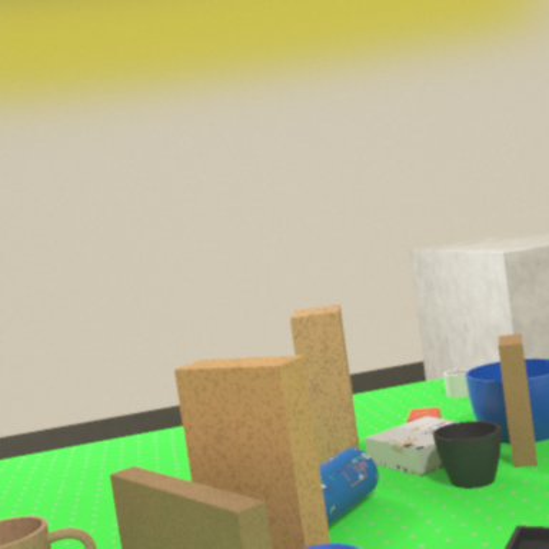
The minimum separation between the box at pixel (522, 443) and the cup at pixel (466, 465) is 2.0 centimeters.
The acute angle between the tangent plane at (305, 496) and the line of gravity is 1 degree.
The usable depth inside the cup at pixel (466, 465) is 4.8 centimeters.
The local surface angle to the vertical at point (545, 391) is 2 degrees.
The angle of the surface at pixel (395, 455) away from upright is 0 degrees.
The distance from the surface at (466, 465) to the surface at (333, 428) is 21.1 centimeters.
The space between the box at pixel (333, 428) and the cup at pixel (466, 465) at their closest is 13.8 centimeters.
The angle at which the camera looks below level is 3 degrees.
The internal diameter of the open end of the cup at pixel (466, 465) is 6.5 centimeters.
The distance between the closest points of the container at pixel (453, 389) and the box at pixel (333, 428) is 23.0 centimeters.
